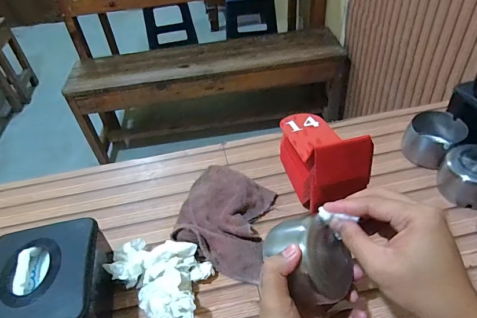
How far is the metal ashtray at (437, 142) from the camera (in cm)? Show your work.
Endpoints: (451, 114), (408, 160)
Real size ≈ 9.8 cm
Apparent size = √((451 - 408)² + (160 - 114)²) = 63 px
Focal length ≈ 340 px
Distance from the camera = focal length × real size / apparent size = 340 × 9.8 / 63 = 52.9 cm
